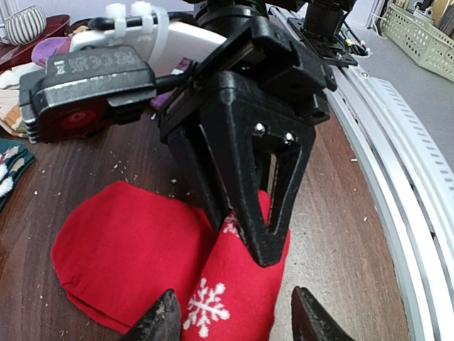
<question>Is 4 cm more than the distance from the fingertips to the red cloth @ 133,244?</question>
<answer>No</answer>
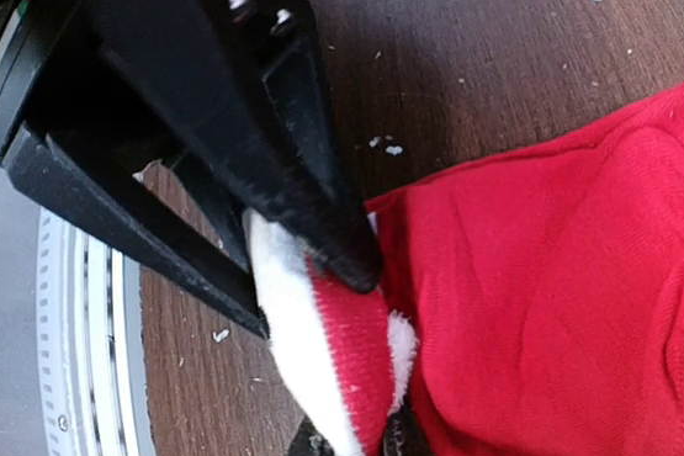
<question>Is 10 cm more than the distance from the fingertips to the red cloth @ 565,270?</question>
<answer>Yes</answer>
